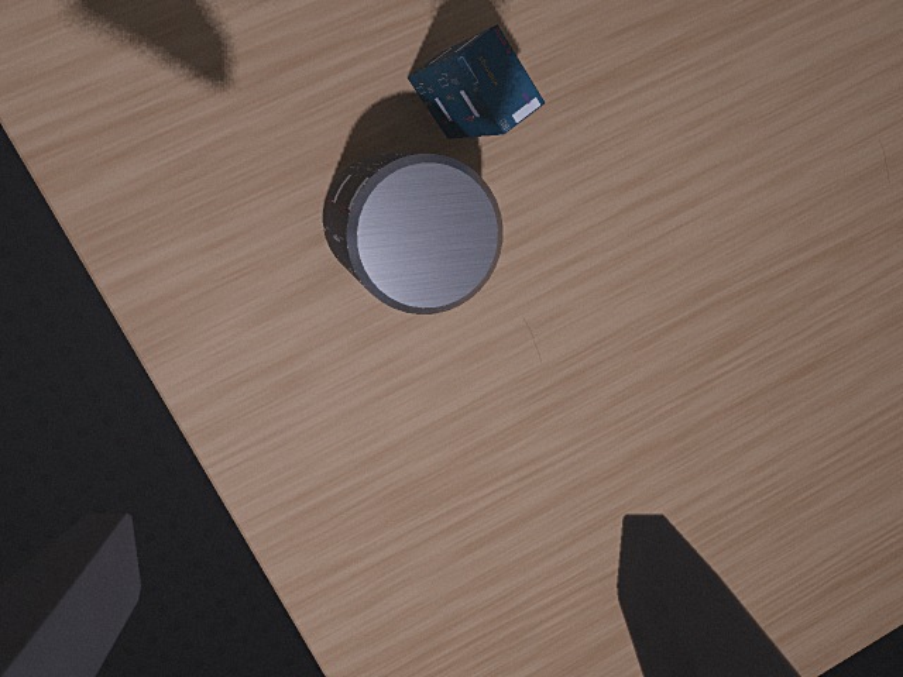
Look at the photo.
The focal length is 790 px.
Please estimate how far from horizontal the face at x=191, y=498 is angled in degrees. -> 0
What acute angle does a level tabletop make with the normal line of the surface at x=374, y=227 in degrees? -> 90
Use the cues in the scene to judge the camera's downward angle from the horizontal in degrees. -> 70
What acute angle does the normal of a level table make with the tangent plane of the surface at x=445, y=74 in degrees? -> 0
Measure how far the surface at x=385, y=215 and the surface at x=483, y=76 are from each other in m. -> 0.077
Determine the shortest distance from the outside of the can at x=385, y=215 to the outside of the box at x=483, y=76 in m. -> 0.022
